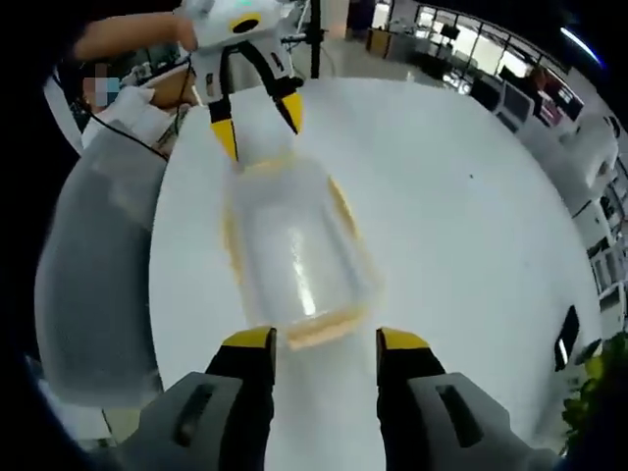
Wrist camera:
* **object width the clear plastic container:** 155 mm
